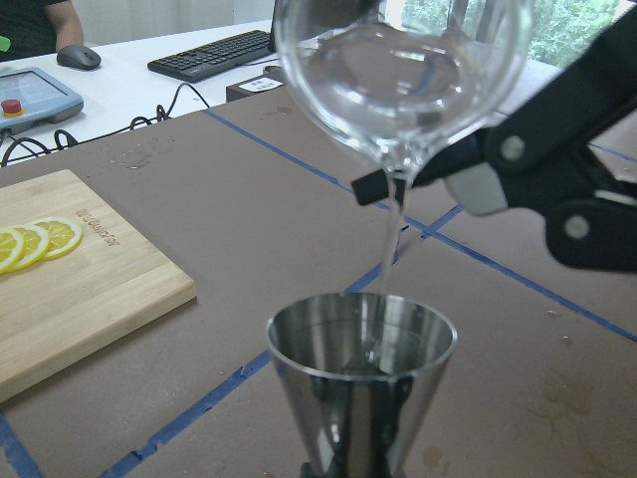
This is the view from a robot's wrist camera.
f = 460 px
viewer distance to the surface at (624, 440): 0.318 m.
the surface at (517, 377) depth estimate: 0.353 m.
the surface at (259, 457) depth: 0.287 m.
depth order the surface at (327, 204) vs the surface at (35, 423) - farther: The surface at (327, 204).
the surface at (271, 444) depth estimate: 0.295 m.
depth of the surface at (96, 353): 0.338 m.
